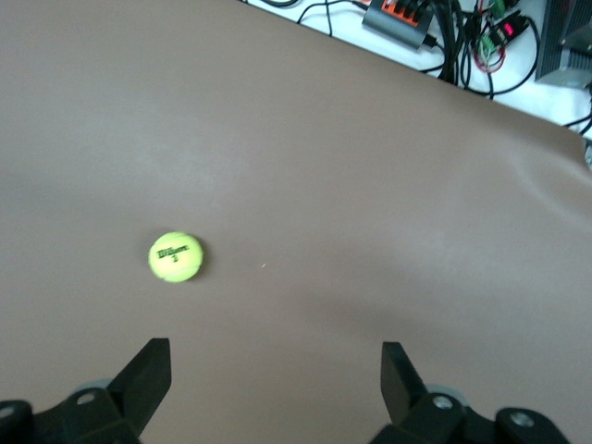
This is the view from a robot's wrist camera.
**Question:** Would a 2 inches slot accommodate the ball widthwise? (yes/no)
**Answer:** No.

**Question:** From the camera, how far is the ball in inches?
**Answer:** 18.6 inches.

